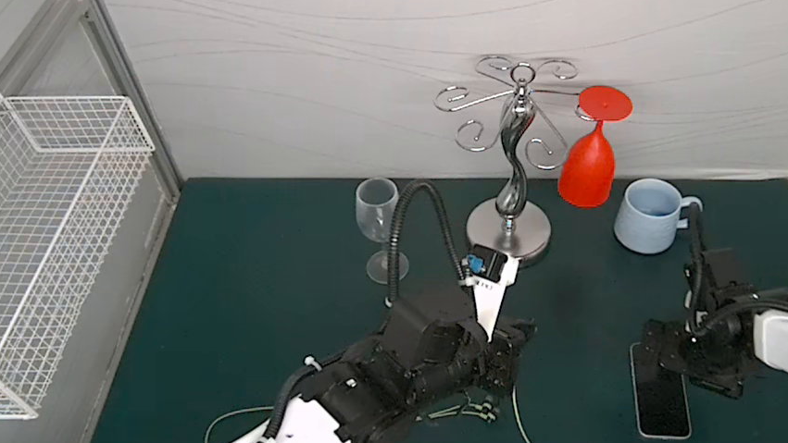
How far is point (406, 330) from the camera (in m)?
0.572
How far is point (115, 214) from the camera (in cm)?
74.6
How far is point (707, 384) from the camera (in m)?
0.857
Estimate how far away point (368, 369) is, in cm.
61.3
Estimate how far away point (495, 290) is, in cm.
68.1
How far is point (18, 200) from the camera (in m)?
0.776
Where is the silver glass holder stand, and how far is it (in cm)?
(512, 110), 94.7 cm
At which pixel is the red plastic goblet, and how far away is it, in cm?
(589, 163), 99.1 cm
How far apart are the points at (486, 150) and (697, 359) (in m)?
0.373
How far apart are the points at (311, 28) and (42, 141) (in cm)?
40.4
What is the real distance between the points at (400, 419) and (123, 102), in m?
0.494
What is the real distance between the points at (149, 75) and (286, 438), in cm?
79.3
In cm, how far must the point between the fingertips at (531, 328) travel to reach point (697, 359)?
21.5
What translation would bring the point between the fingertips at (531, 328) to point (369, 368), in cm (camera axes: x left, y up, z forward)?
15.9, -1.6, -15.9
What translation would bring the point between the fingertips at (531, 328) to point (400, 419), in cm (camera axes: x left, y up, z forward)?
12.8, -5.3, -19.7
